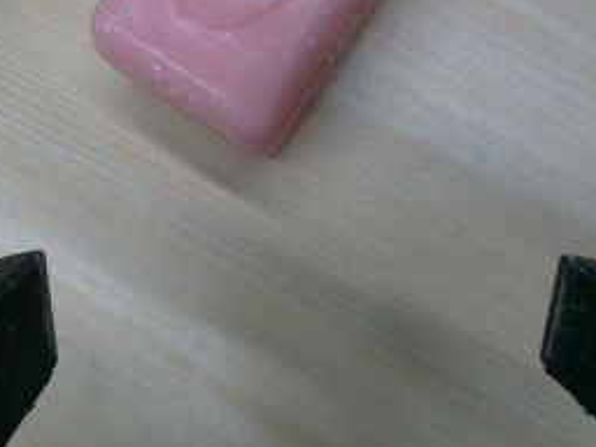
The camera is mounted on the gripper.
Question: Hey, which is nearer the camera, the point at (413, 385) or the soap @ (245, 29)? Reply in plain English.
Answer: Depth-wise, of the point at (413, 385) and the soap @ (245, 29), the nearer is the soap @ (245, 29).

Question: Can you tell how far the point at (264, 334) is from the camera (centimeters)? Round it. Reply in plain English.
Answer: The distance between the lens and the point at (264, 334) is 14 centimeters.

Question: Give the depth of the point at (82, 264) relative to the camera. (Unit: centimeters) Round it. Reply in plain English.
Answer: The estimated depth of the point at (82, 264) from the camera is 14 centimeters.

